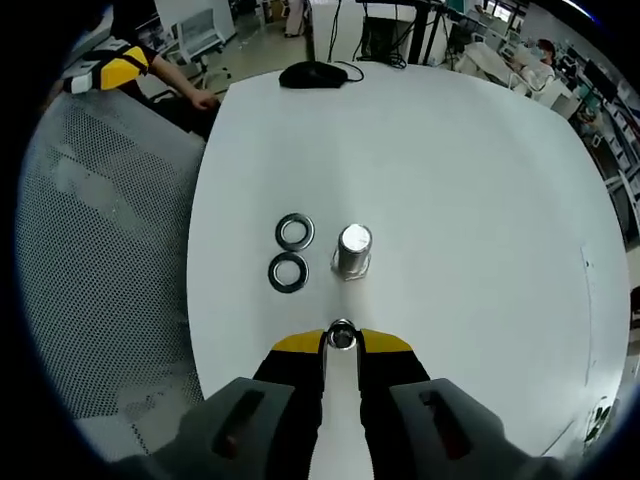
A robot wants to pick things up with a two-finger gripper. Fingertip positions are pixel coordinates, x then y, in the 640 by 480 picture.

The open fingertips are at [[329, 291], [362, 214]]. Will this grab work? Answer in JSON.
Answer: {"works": true}

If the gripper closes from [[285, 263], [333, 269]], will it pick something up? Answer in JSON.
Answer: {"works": false, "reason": "finger_hits_object"}

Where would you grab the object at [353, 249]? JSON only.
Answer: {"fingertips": [[323, 248], [380, 263]]}

